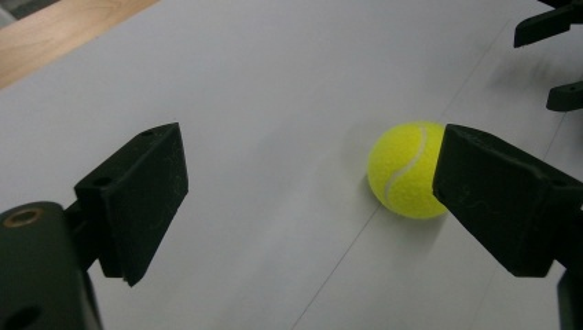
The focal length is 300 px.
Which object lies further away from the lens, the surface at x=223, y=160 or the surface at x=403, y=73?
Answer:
the surface at x=403, y=73
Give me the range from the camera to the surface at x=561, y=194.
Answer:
6.2cm
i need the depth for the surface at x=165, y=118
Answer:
24.8cm
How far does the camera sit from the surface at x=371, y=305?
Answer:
19.6cm
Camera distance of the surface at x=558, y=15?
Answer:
26.0cm
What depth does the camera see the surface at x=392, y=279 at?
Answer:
20.5cm
